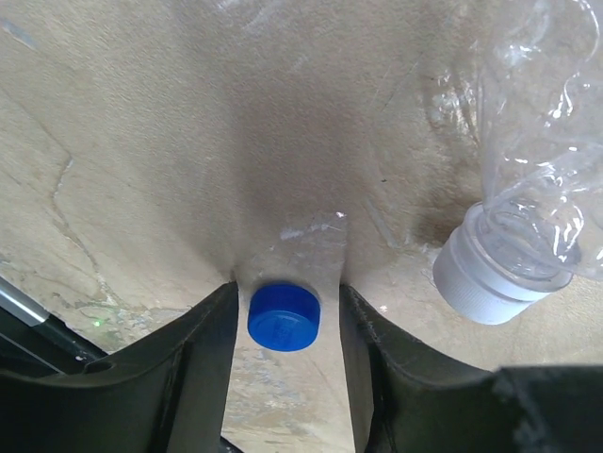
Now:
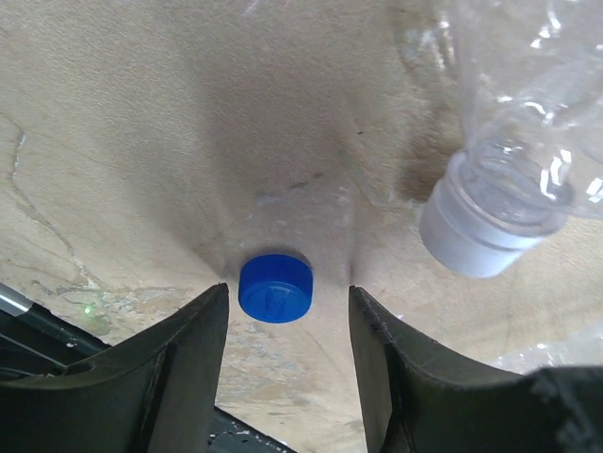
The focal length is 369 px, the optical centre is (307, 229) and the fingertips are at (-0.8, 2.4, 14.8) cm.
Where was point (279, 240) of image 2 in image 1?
[296, 272]
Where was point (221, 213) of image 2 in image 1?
[245, 243]
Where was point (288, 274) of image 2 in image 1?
[299, 305]
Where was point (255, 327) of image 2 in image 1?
[263, 354]
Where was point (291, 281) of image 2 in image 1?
[300, 312]
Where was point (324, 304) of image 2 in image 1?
[332, 336]
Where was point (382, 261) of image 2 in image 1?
[393, 299]
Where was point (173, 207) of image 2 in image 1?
[200, 234]
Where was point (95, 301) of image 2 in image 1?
[110, 317]
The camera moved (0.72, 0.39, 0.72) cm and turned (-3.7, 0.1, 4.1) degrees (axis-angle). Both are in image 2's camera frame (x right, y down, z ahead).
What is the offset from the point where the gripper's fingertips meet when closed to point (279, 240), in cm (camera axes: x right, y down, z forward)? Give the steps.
Same point in image 1: (296, 272)
Lens distortion: small
With the camera's turn undone = (296, 272) rotated by (3.7, -0.1, -4.1) degrees = (298, 249)
Disparity in x = 298 - 279 = 19 px
Pixels from centre = 298 - 307 = -9 px
Depth = (focal length * move right - pixels from centre * move ahead) / disparity = (369 * 0.72 - (-9) * 0.72) / 19 = (265.68 - (-6.48)) / 19 = 272.16 / 19 = 14.3 cm
Right of the camera = (x - centre x) * depth / focal length = (279 - 307) * 14.3 / 369 = -1.1 cm
Down from the camera = (y - centre y) * depth / focal length = (240 - 229) * 14.3 / 369 = 0.4 cm
Offset = (right, down, depth) - fingertips = (-1.1, 0.4, 14.3) - (-0.8, 2.4, 14.8) = (-0.3, -2.0, -0.5) cm
Between the fingers? maybe
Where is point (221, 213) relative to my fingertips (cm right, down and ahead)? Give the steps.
Same point in image 1: (245, 243)
Lens distortion: small
With the camera's turn undone = (245, 243) rotated by (3.7, -0.1, -4.1) degrees = (245, 224)
Disparity in x = 245 - 221 = 24 px
Pixels from centre = 245 - 307 = -62 px
Depth = (focal length * move right - pixels from centre * move ahead) / disparity = (369 * 0.72 - (-62) * 0.72) / 24 = (265.68 - (-44.64)) / 24 = 310.32 / 24 = 12.9 cm
Right of the camera = (x - centre x) * depth / focal length = (221 - 307) * 12.9 / 369 = -3.0 cm
Down from the camera = (y - centre y) * depth / focal length = (213 - 229) * 12.9 / 369 = -0.6 cm
Offset = (right, down, depth) - fingertips = (-3.0, -0.6, 12.9) - (-0.8, 2.4, 14.8) = (-2.2, -3.0, -1.9) cm
Between the fingers? no
